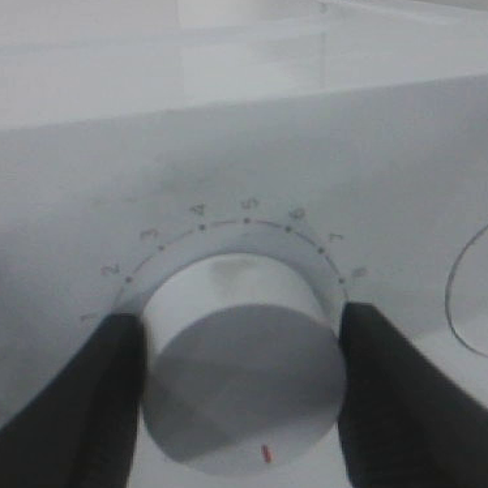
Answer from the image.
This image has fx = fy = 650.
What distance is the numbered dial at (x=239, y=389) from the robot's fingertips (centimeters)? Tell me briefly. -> The separation between the fingertips and the numbered dial at (x=239, y=389) measures 1.2cm.
